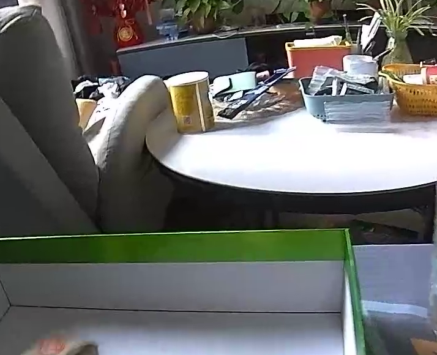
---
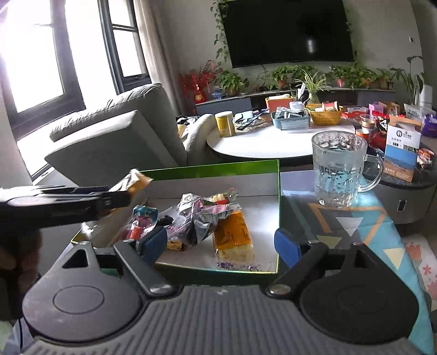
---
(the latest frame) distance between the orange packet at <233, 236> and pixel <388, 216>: 23.9 cm.
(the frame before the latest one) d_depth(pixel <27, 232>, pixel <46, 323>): 33.1 cm.
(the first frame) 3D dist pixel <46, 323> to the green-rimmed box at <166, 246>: 12.2 cm.
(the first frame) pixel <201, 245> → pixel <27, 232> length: 45.9 cm.
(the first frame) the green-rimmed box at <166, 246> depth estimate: 29.5 cm.
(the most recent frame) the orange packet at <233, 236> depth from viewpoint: 23.2 cm.
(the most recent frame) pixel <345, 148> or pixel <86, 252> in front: Pixel <86, 252>.
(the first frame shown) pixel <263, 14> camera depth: 240.4 cm.
